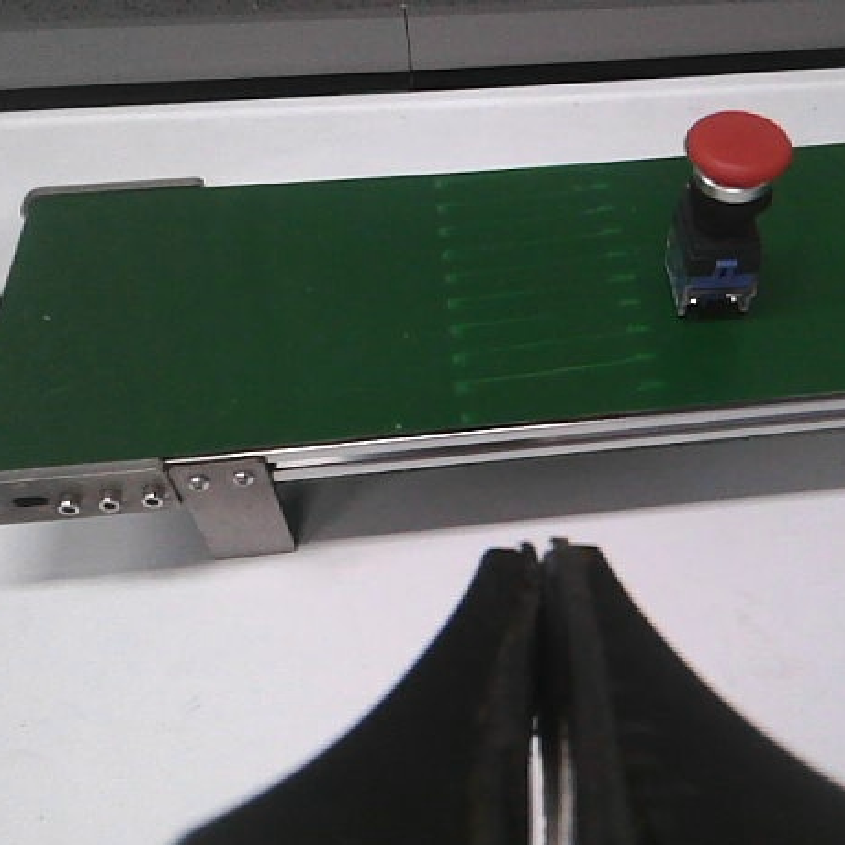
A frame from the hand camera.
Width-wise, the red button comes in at three centimetres.
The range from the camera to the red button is thirty-one centimetres.
